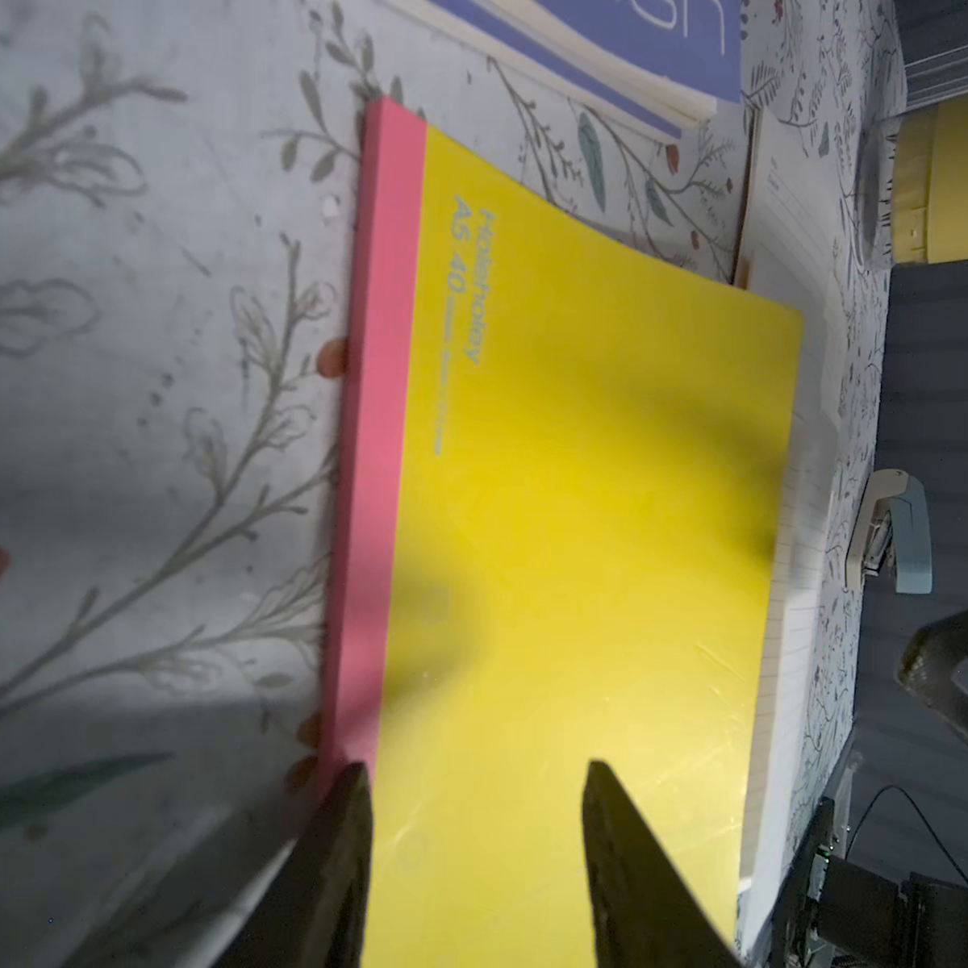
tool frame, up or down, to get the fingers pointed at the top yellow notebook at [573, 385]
You'd move up.

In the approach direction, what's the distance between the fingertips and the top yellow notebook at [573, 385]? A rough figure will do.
I'd say 7 centimetres.

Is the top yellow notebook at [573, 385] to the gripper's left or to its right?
Right, no doubt.

